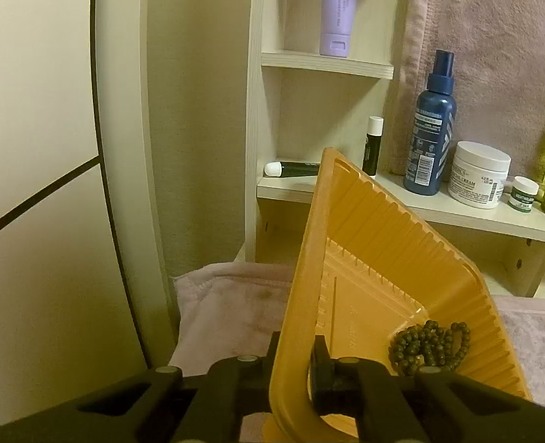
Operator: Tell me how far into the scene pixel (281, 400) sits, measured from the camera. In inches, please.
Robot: Approximately 3.3 in.
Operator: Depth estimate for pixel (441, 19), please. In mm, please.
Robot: Approximately 319 mm.
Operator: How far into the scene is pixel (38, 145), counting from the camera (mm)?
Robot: Approximately 328 mm.
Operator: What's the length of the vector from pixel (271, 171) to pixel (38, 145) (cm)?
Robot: Approximately 25.4 cm.
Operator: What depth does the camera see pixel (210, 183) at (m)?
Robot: Approximately 0.506 m.
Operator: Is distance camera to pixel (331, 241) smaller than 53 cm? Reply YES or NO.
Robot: YES.
